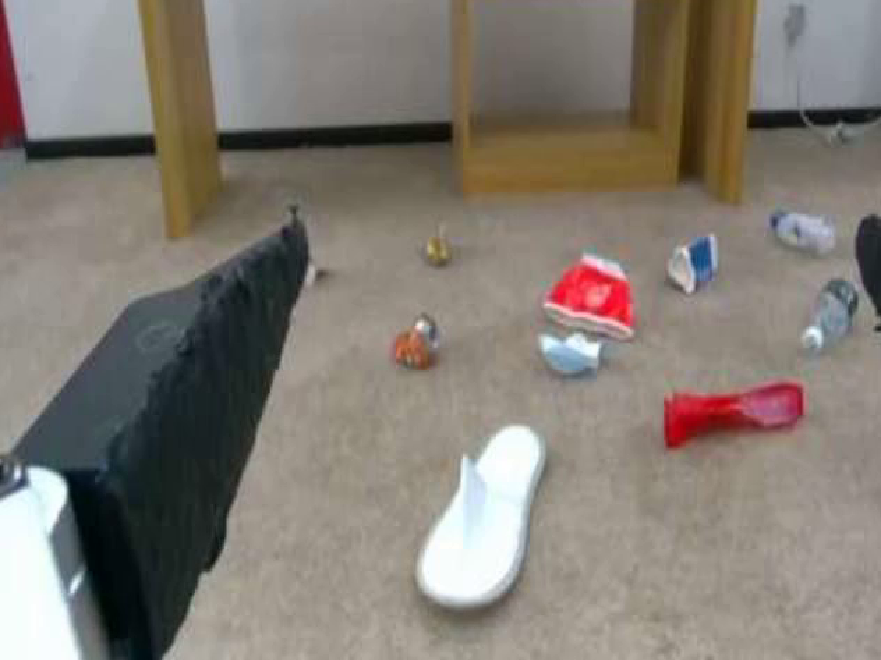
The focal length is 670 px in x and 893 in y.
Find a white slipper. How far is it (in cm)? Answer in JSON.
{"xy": [471, 556], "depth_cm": 69.5}
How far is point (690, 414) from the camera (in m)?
0.899
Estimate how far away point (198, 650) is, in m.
0.638
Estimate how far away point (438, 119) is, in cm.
211.2
